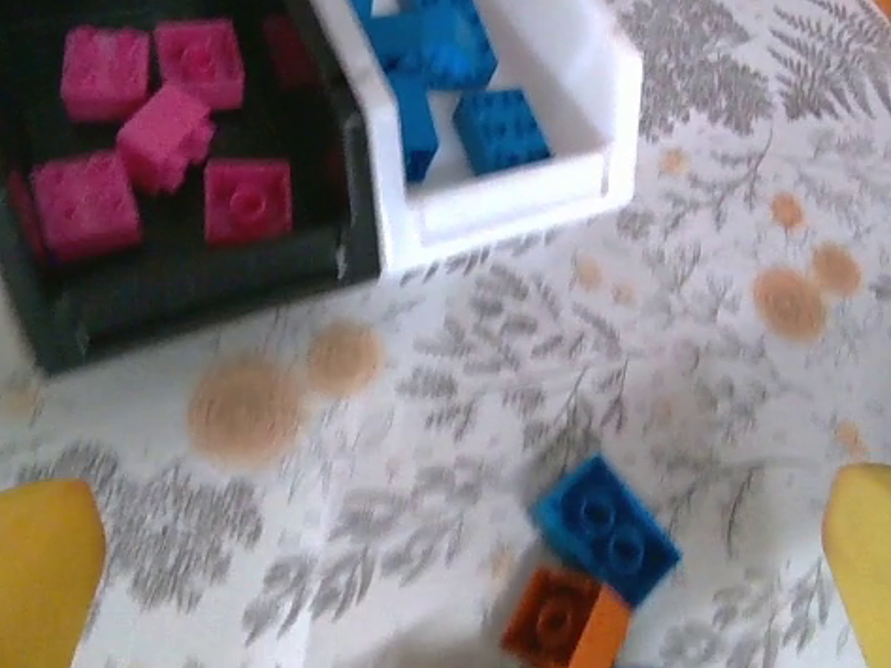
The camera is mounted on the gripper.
<question>In the frame, are the jaws right or left of the magenta-pink lego at pixel <87, 207>?</question>
<answer>right</answer>
<question>In which direction, left or right, would the magenta brick at pixel <245, 207> need to slide to be horizontally centred in this wrist-camera image?</question>
<answer>right</answer>
<question>Moving forward 30 cm, would the gripper's fingertips stop short of the magenta-pink lego at pixel <87, 207>? Write 1 for yes and 0 for no.</question>
<answer>0</answer>
<question>From the viewpoint of the camera, is the orange-brown brick at pixel <567, 627> to the right or left of the magenta brick at pixel <245, 207>?</question>
<answer>right</answer>
<question>The orange-brown brick at pixel <567, 627> doesn't move. Which direction in the frame, up or down, does the magenta-pink lego at pixel <87, 207> have to travel to reach it?</question>
<answer>down</answer>
<question>On the screen, to get to the magenta brick at pixel <245, 207>, which vertical direction does the orange-brown brick at pixel <567, 627> need to take?</question>
<answer>up</answer>
